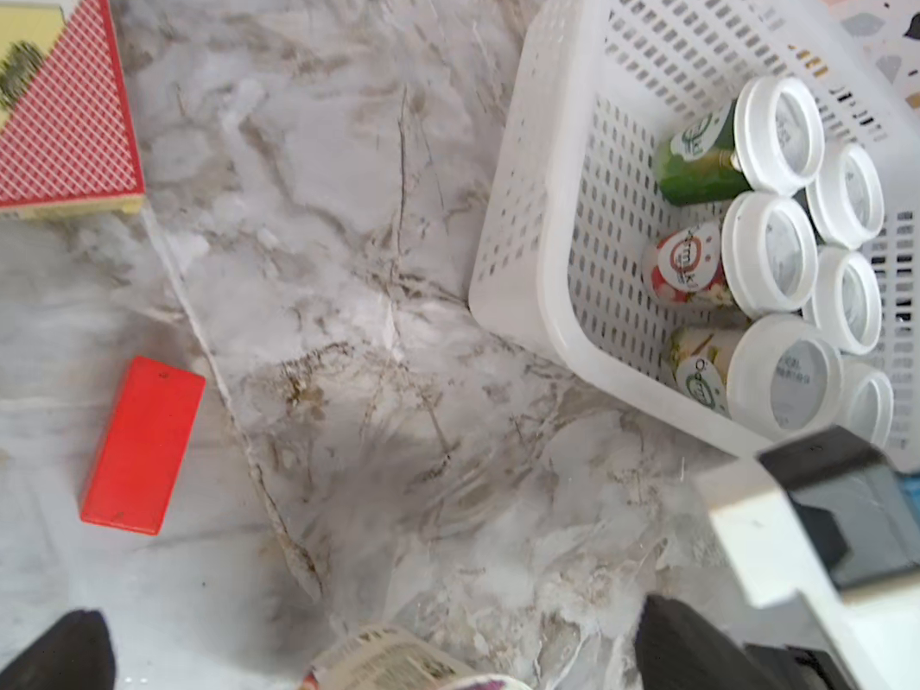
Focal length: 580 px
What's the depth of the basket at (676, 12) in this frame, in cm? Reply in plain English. The basket at (676, 12) sits 33.2 centimetres from the camera.
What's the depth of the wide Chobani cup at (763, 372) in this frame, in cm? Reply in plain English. The wide Chobani cup at (763, 372) sits 31.2 centimetres from the camera.
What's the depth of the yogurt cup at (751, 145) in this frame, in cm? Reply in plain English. The yogurt cup at (751, 145) sits 33.8 centimetres from the camera.
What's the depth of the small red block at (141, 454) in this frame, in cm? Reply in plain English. The small red block at (141, 454) sits 21.2 centimetres from the camera.
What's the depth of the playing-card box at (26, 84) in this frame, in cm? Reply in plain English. The playing-card box at (26, 84) sits 21.4 centimetres from the camera.
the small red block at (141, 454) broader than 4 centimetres nope
